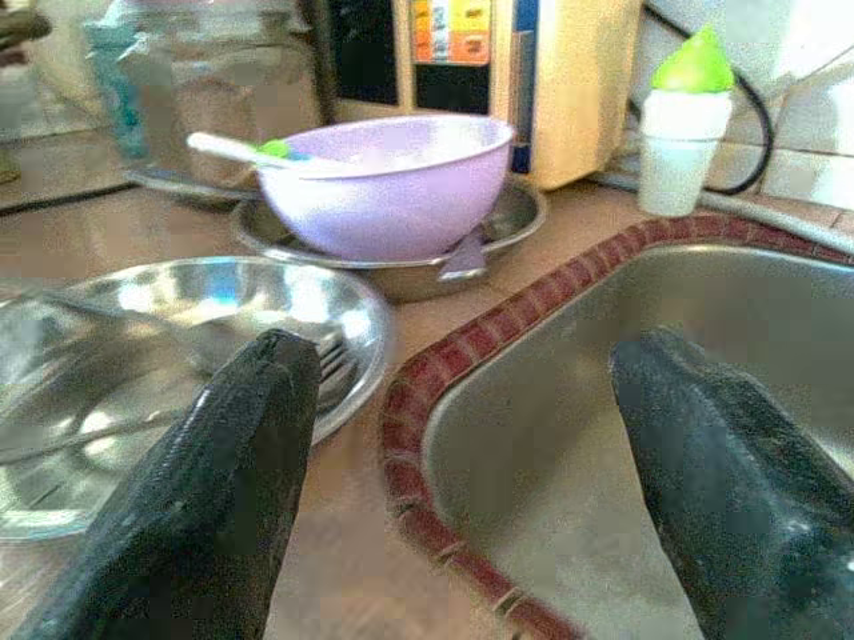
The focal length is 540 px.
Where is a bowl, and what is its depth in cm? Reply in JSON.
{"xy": [429, 179], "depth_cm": 24.5}
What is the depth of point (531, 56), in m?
0.329
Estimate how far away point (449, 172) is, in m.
0.247
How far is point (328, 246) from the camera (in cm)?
27.3
